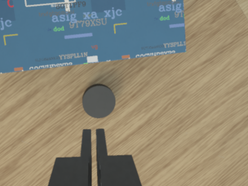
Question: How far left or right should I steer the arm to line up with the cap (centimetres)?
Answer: Right: 0.7 centimeters.

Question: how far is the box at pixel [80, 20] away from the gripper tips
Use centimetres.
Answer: ~9.7 centimeters.

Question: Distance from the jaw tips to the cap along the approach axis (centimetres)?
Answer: ~10.7 centimeters.

